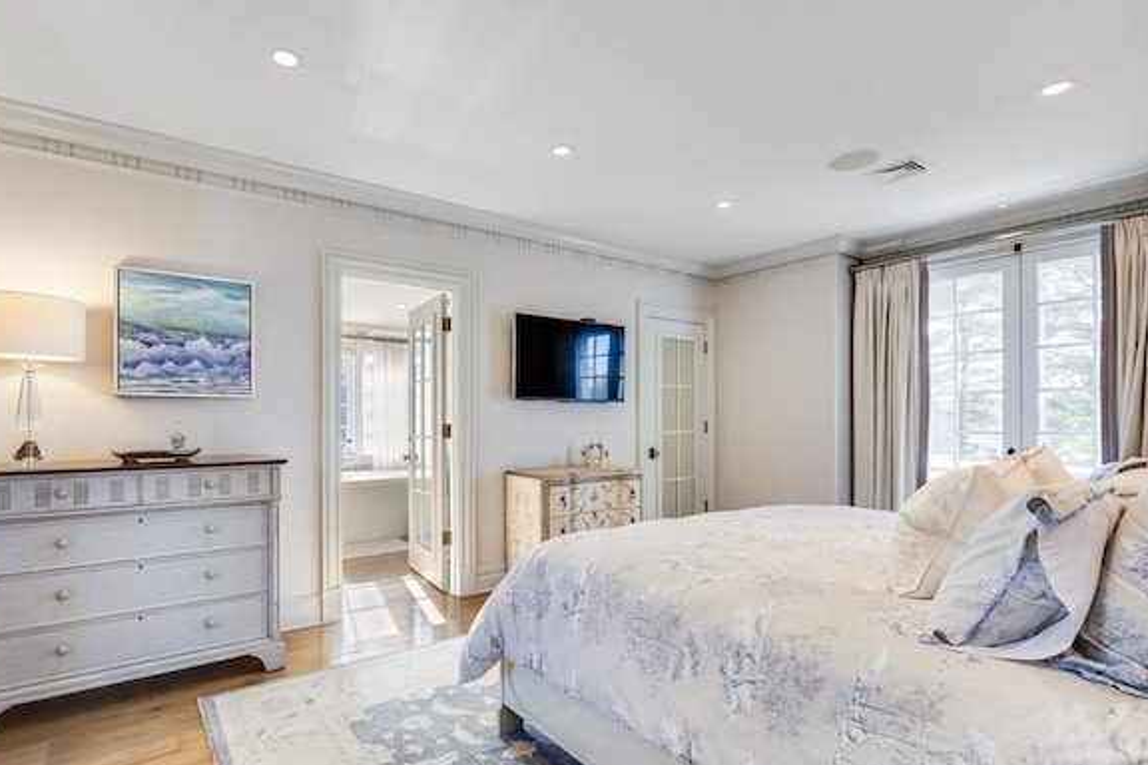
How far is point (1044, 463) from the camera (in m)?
1.64
